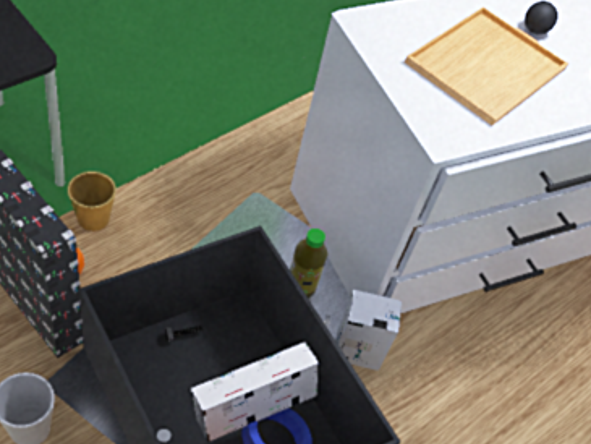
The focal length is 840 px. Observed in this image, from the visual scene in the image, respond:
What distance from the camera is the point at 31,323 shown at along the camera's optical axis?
1.314 m

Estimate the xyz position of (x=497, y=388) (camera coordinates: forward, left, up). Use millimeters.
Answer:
(1394, -335, -277)

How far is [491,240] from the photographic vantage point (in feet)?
4.465

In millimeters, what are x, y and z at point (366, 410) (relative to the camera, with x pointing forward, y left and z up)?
(1163, -99, -265)

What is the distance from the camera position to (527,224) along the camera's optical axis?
4.494ft

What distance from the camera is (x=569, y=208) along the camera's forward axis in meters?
1.389

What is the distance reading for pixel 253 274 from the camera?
1381 millimetres

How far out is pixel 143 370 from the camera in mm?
1300

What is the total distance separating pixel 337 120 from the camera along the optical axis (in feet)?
4.439

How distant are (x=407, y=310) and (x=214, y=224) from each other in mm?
376

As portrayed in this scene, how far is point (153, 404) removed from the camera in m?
1.266

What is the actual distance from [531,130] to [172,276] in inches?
22.15

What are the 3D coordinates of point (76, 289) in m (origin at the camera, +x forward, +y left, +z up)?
(1.194, 0.318, -0.098)

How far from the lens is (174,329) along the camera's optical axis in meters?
1.356
